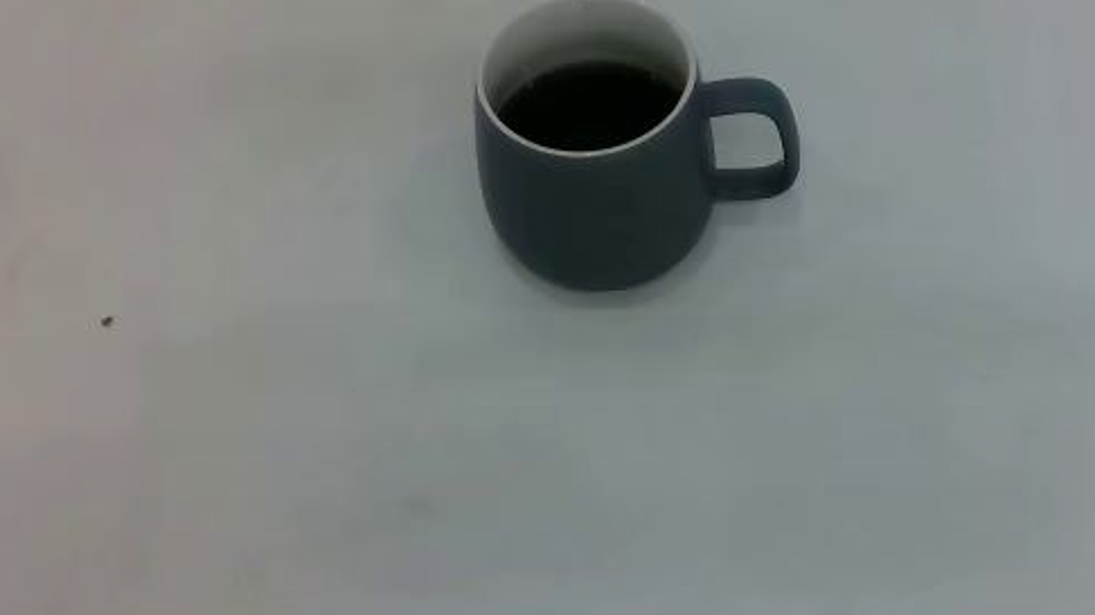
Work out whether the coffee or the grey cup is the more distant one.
The coffee

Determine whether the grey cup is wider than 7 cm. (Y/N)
Y

